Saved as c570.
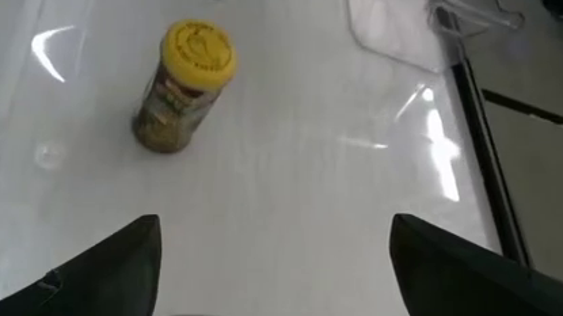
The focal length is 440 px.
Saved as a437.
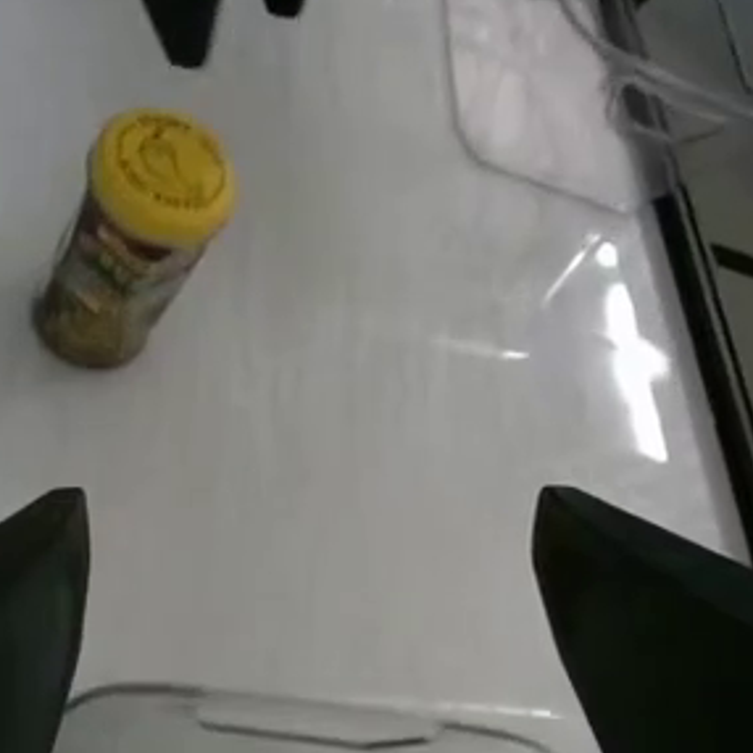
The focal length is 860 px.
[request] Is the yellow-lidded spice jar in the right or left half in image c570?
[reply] left
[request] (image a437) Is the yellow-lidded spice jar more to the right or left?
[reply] left
